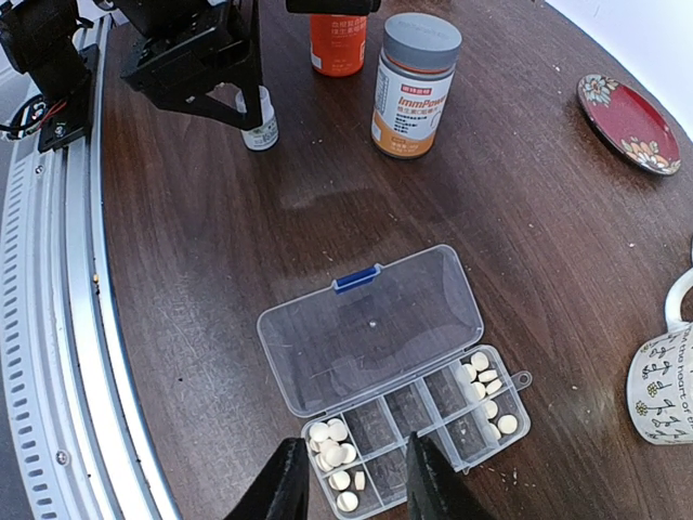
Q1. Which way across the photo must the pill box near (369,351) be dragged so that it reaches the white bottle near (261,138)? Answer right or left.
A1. Left

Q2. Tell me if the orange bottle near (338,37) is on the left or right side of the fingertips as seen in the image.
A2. Left

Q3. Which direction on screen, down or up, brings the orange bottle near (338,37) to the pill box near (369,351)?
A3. Down

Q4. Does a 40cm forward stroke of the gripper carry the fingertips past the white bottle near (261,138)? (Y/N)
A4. Y

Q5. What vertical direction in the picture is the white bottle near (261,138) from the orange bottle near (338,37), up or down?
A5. Down

